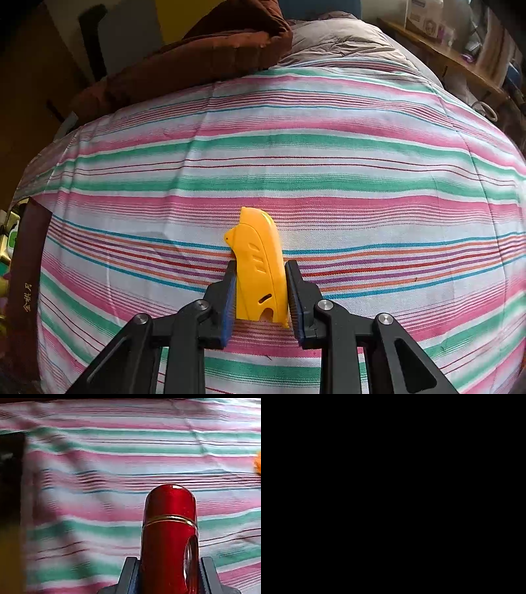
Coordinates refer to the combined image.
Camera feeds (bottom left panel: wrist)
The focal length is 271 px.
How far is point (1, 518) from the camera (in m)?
0.224
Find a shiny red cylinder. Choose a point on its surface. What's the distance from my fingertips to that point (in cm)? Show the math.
Where the fingertips would meet: pixel (168, 562), depth ≈ 13.1 cm
Shiny red cylinder: pixel (170, 560), depth ≈ 10.9 cm
Forward = object depth - fingertip depth = 10.9 - 13.1 = -2.2 cm
Right of the fingertips ≈ 0.1 cm
Down from the fingertips ≈ -0.7 cm
Total distance = sqrt(forward^2 + right^2 + down^2) = sqrt((-2.2)^2 + 0.1^2 + (-0.7)^2) = 2.3 cm
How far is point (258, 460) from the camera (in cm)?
37.3
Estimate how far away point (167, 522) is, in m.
0.120
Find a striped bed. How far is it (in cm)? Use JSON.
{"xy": [174, 458], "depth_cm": 35.7}
